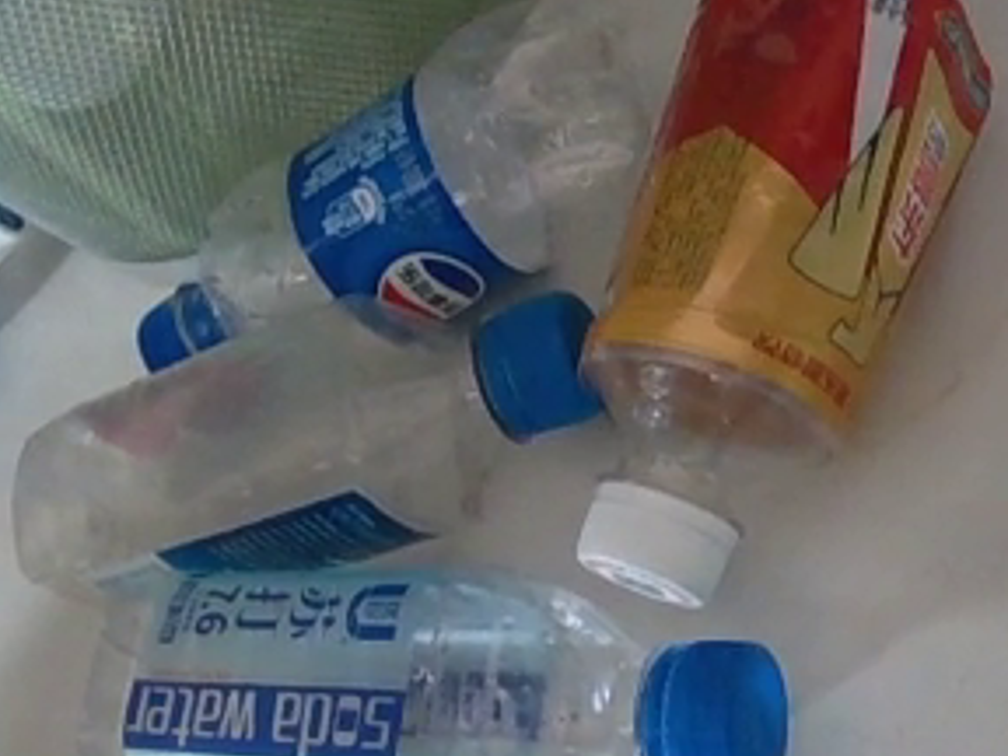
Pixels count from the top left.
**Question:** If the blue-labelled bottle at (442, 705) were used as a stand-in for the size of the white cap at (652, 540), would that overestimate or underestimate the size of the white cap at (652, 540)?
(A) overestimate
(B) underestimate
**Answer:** (A)

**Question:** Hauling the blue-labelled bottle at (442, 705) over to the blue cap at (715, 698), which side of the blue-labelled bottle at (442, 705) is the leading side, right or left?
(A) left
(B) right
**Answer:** (B)

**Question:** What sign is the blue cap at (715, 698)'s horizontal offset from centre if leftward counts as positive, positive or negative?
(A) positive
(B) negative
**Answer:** (B)

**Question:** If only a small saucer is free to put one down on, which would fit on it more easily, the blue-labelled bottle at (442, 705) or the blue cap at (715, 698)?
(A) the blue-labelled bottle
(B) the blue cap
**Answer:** (B)

